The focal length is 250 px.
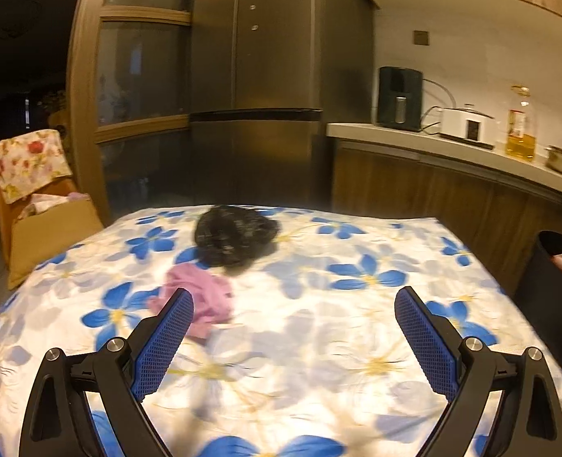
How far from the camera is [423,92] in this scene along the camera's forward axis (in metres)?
1.032

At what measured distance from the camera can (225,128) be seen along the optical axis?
1.018 metres

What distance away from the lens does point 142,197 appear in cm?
116.1

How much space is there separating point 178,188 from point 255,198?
0.555m

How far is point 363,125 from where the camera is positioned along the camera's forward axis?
1071 mm

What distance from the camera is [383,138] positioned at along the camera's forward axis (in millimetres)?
773

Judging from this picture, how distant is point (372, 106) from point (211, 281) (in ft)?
4.440

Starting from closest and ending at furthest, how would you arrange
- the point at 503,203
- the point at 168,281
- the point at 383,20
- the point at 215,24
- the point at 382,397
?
the point at 382,397 < the point at 168,281 < the point at 503,203 < the point at 215,24 < the point at 383,20

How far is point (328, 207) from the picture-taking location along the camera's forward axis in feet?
3.368

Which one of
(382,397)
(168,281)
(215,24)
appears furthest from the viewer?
(215,24)

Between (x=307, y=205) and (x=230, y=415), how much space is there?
0.822 m

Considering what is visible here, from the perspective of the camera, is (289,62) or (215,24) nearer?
(289,62)

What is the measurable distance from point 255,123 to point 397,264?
2.591ft

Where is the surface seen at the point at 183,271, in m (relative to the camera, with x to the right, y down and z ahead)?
(-0.105, 0.046, 0.255)

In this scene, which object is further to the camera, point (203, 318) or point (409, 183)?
point (409, 183)

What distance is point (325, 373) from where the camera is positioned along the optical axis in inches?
7.18

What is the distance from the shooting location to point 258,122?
2.973 ft

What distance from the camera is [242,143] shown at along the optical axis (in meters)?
0.990

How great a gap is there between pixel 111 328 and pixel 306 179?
78.6 cm

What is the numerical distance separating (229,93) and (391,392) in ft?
3.566

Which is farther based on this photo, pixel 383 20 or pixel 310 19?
pixel 383 20

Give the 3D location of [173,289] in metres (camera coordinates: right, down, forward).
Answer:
(-0.107, 0.060, 0.229)

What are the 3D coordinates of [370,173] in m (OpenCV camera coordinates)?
(0.323, -0.200, 0.860)
